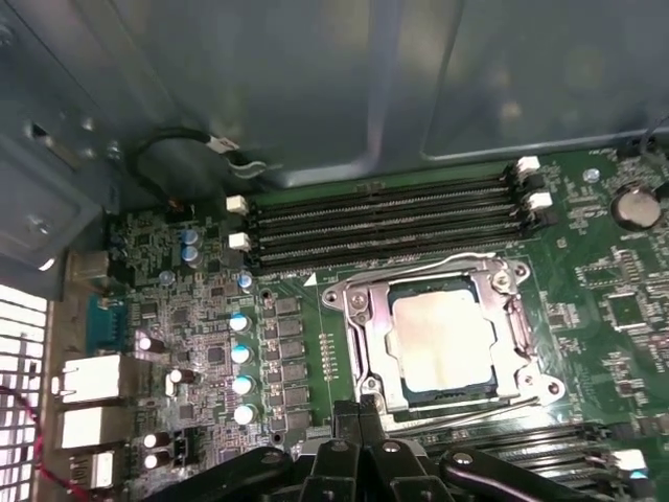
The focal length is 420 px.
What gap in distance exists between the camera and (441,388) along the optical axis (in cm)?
18.1

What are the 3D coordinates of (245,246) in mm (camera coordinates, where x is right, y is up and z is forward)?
(-41, 4, 197)

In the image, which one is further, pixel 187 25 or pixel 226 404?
pixel 226 404

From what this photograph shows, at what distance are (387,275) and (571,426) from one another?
104mm

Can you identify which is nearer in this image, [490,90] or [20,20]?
[20,20]

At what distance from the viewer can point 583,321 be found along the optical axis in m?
0.196

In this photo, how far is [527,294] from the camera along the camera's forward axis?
0.659 ft

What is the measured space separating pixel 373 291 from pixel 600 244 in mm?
119

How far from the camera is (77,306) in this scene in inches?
7.32

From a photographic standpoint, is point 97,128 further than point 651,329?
No

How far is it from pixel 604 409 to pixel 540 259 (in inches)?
2.85

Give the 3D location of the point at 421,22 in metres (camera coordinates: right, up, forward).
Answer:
(0.030, 0.078, 0.137)

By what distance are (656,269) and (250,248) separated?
0.657 ft

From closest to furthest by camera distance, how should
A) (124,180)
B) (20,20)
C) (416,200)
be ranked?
(20,20)
(124,180)
(416,200)

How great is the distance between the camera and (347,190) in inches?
8.73

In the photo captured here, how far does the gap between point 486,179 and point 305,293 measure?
11.2cm

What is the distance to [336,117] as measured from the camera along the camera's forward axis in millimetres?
180

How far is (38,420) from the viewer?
15.6 centimetres

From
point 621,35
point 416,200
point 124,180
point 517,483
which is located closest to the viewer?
point 517,483

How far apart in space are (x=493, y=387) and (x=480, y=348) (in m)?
0.017

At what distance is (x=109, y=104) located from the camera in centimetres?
15.3

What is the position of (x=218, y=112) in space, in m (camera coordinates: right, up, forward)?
(-0.046, 0.058, 0.169)

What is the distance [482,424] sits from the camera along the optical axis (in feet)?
0.594
